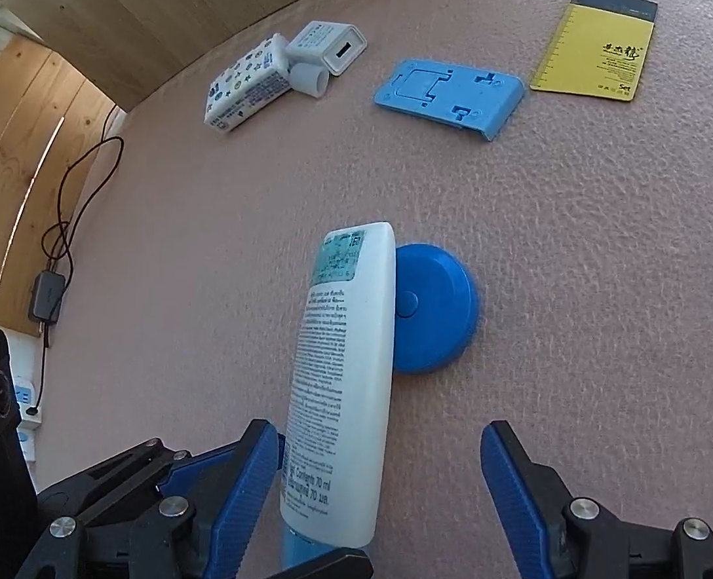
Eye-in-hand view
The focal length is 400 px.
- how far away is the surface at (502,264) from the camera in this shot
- 0.148m.
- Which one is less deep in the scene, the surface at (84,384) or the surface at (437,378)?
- The surface at (437,378).
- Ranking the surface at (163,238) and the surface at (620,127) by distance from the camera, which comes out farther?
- The surface at (163,238).
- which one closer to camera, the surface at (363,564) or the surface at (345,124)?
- The surface at (363,564).
